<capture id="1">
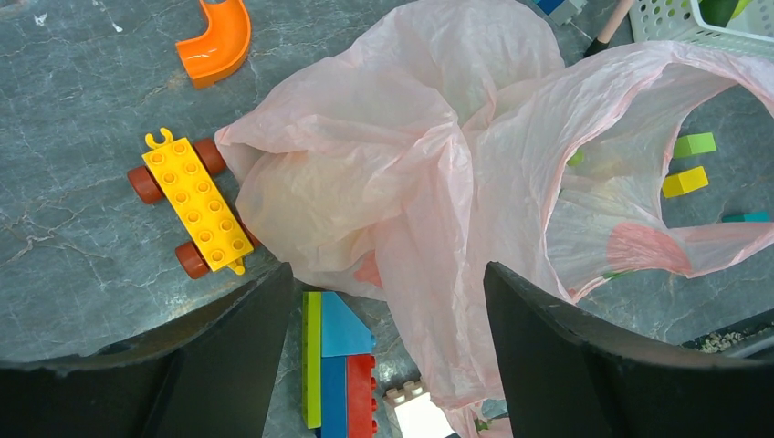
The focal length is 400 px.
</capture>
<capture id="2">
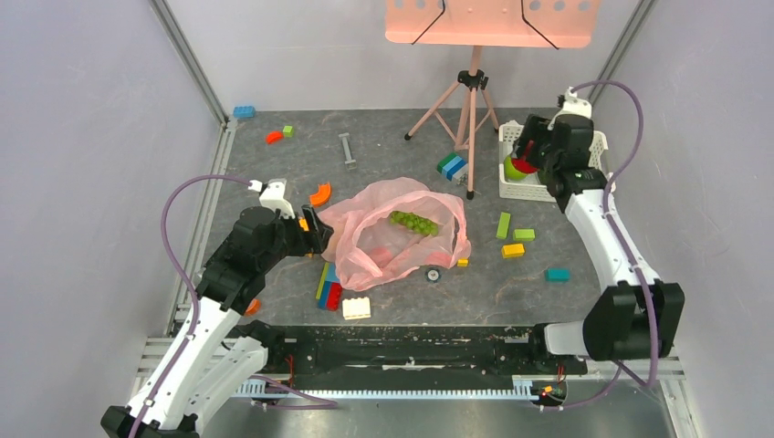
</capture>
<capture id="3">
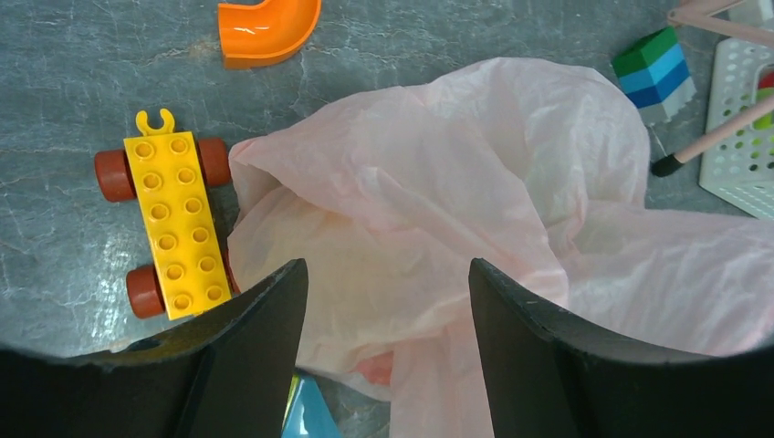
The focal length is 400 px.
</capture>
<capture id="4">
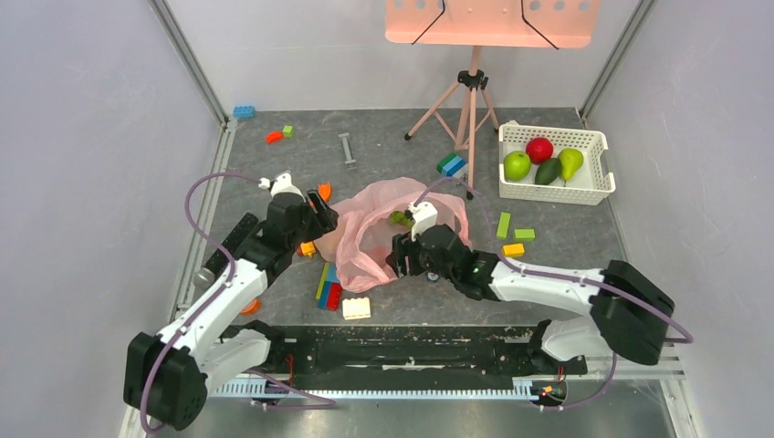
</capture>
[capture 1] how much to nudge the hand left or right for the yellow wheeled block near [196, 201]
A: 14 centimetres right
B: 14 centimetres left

B

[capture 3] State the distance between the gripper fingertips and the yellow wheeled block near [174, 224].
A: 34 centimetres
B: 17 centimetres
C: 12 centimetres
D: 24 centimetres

C

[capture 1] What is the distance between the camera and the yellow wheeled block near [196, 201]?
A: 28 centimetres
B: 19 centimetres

A

